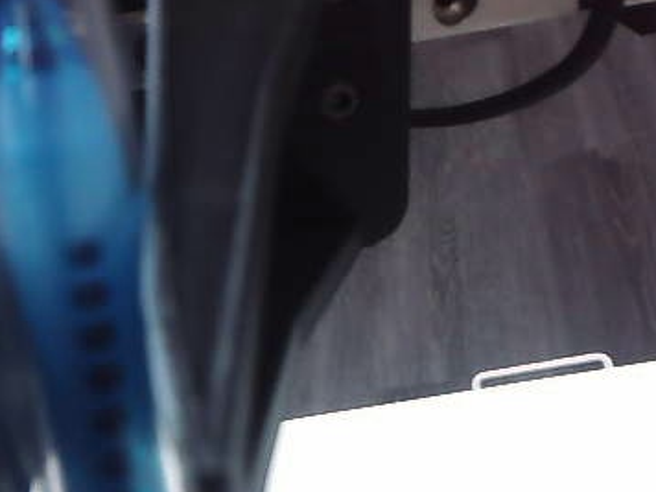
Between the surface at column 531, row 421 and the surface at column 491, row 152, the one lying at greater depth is the surface at column 491, row 152.
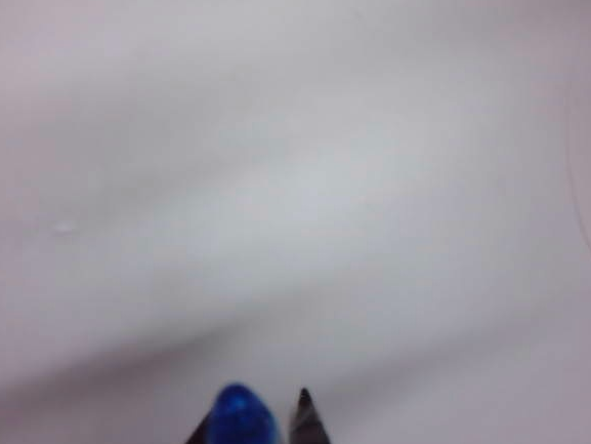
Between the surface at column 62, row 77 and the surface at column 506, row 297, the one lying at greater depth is the surface at column 506, row 297.
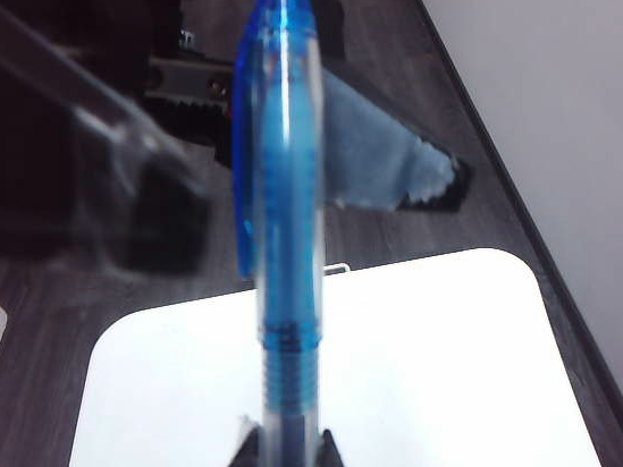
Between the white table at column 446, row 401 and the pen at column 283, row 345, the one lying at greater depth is the white table.
